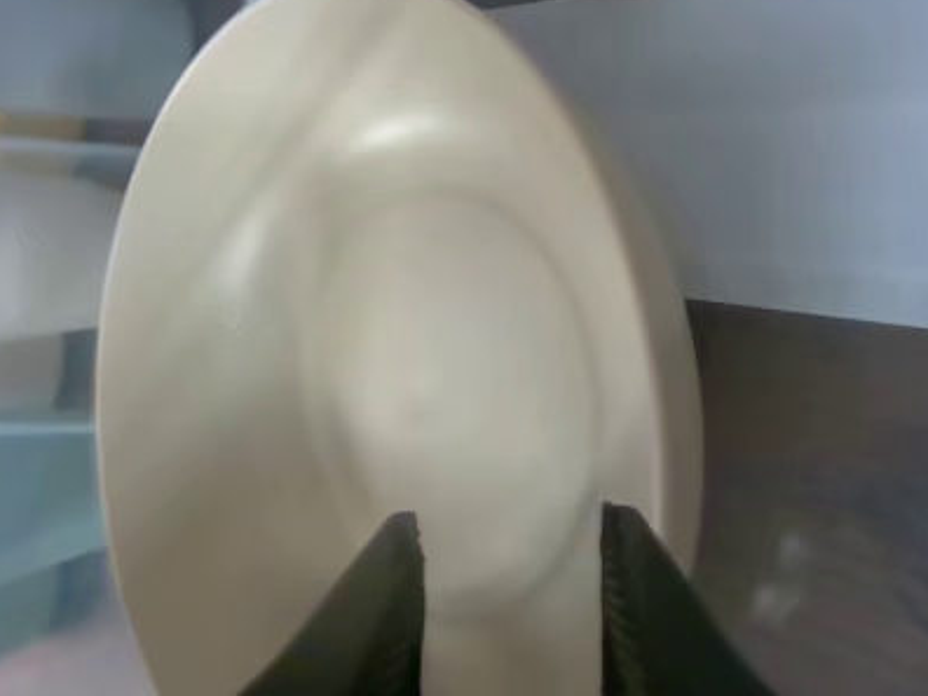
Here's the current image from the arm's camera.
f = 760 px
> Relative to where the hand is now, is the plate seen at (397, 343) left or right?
Left
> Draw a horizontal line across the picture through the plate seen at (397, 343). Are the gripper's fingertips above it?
No
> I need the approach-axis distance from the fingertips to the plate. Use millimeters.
121mm
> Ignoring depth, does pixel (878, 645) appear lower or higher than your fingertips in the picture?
Lower
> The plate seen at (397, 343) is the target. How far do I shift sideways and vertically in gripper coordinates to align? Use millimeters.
Left 28mm, down 40mm
